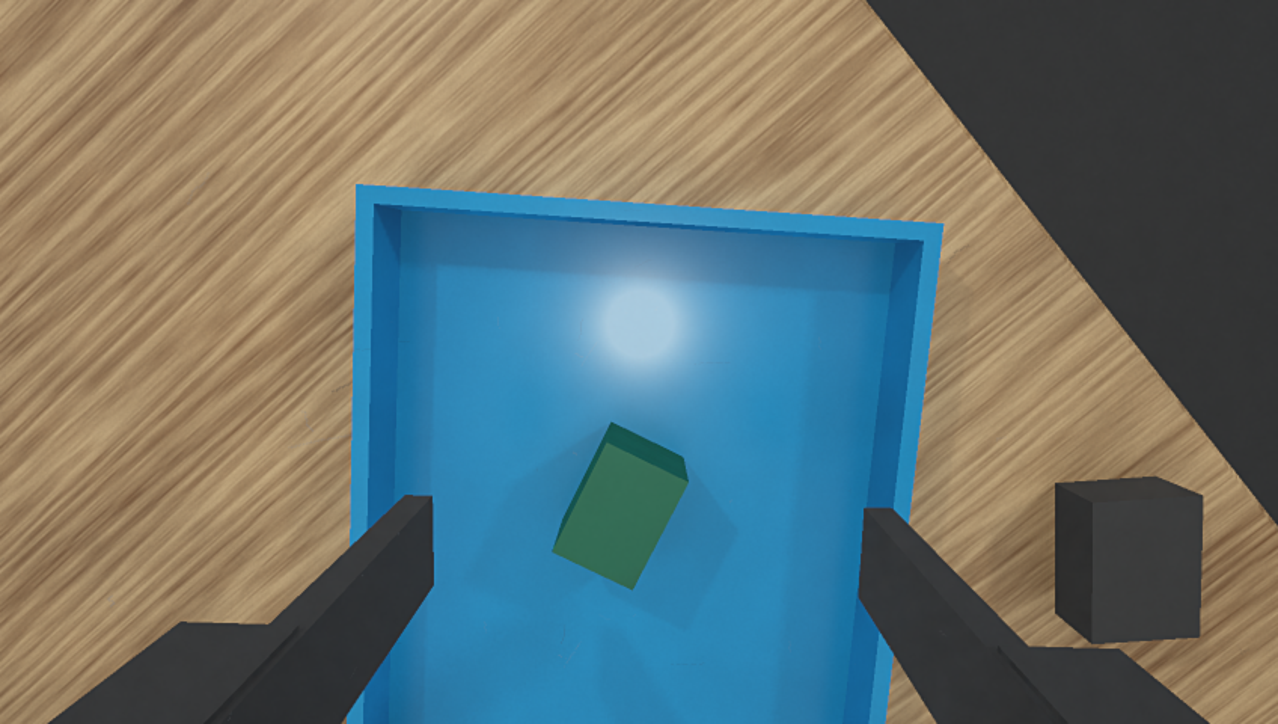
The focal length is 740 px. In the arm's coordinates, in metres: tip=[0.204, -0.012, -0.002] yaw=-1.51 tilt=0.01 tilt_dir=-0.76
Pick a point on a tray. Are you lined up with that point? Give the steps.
Tray: at (677, 365)
Where the gripper would land: (646, 490)
Error right in the picture: about 0.009 m
Error up in the picture: about 0.030 m
Picture right, in the arm's axes = (cos(yaw), sin(yaw)) = (cos(-1.51), sin(-1.51)) = (0.061, -0.998)
Picture up, in the arm's axes = (-sin(yaw), cos(yaw)) = (0.998, 0.061)
Move = error right * picture right + error up * picture up = 0.009 * (0.061, -0.998) + 0.030 * (0.998, 0.061) = (0.030, -0.007) m
Target = tip + move = (0.204, -0.012) + (0.030, -0.007) = (0.234, -0.019) m
Distance to move = sqrt(0.030^2 + (-0.007)^2) = 0.031 m
Lined up (within 0.02 m)? 0.031 >= 0.02, so no
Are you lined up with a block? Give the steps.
Block: at (621, 506)
Where the gripper would land: (646, 490)
Error right in the picture: about -0.006 m
Error up in the picture: about -0.005 m
Picture right, in the arm's axes = (cos(yaw), sin(yaw)) = (cos(-1.51), sin(-1.51)) = (0.061, -0.998)
Picture up, in the arm's axes = (-sin(yaw), cos(yaw)) = (0.998, 0.061)
Move = error right * picture right + error up * picture up = -0.006 * (0.061, -0.998) + (-0.005) * (0.998, 0.061) = (-0.005, 0.006) m
Target = tip + move = (0.204, -0.012) + (-0.005, 0.006) = (0.199, -0.006) m
Distance to move = sqrt((-0.005)^2 + 0.006^2) = 0.008 m
Lined up (within 0.02 m)? 0.008 < 0.02, so yes
